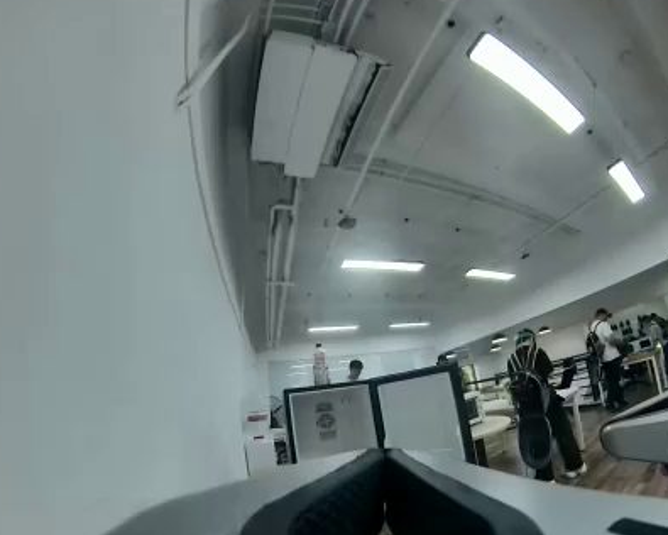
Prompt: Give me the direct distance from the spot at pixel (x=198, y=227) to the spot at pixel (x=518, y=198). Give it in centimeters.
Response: 401.4 centimeters.

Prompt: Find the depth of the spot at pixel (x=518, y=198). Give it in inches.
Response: 128.3 inches.

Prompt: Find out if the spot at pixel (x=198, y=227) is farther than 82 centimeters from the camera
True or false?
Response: True.

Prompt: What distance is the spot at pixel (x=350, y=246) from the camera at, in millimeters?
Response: 4555 millimeters.

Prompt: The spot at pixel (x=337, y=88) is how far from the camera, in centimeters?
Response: 152.3 centimeters.

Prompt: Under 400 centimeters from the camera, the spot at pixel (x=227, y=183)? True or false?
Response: True.

